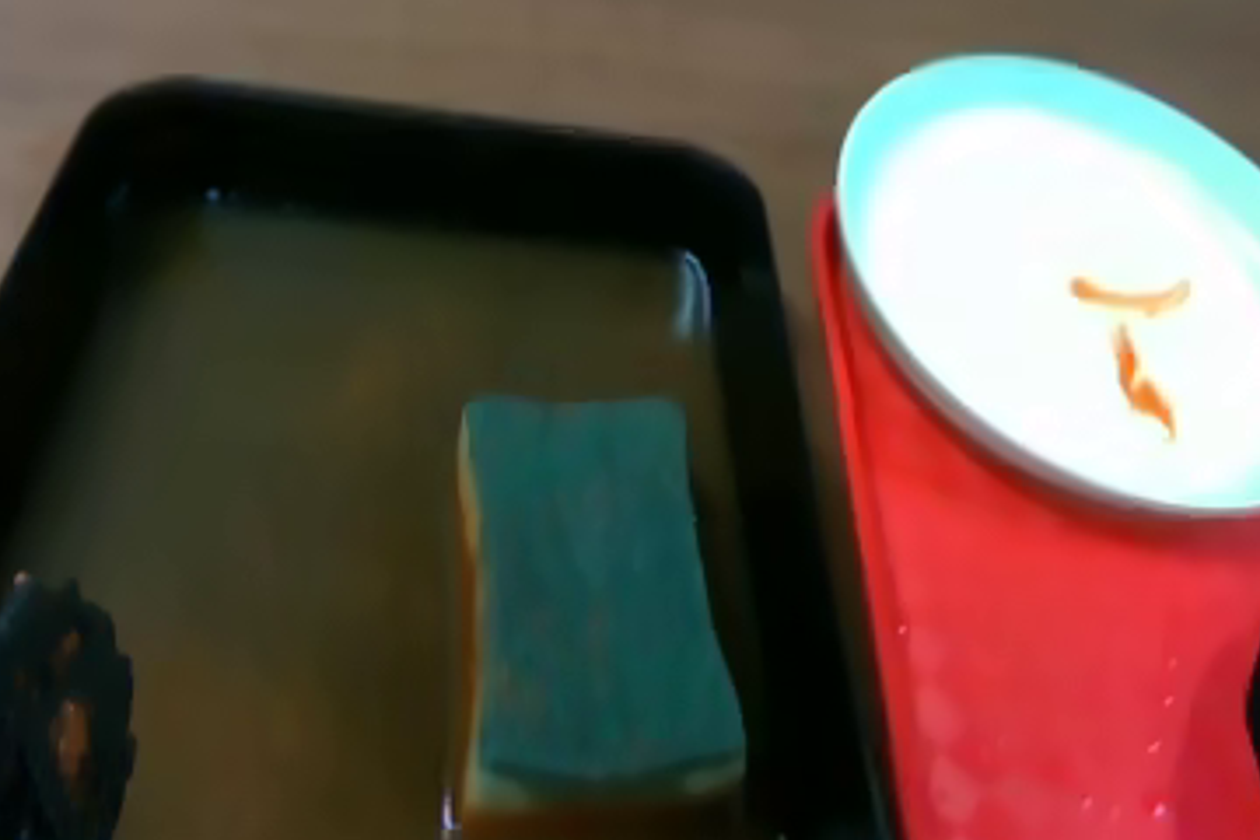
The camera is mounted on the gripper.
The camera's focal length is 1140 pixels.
1. Choose farther or closer: relative to the camera, which way must the green sponge move to reach the tray at column 309, row 267?
A: closer
B: farther
B
2. Image-space vertical direction needed to move the green sponge onto the tray at column 309, row 267: up or down?
A: up
B: down
A
3. Which way across the photo must the plate at column 1048, row 197 be dragged so that it reaches the green sponge? Choose right or left.
A: left
B: right
A
4. Which is it in the photo: is the plate at column 1048, row 197 to the left or to the right of the tray at column 309, row 267?
A: right
B: left
A
5. The plate at column 1048, row 197 is fixed in place. Closer to the camera or farther from it: which way does the green sponge have to go to reach it?
A: farther
B: closer
A
6. Is a finger opening of 3 centimeters wide enough for the green sponge?
A: No
B: Yes
A
7. quick one: in the image, would the plate at column 1048, row 197 go down or up to get to the green sponge?
A: up
B: down
B
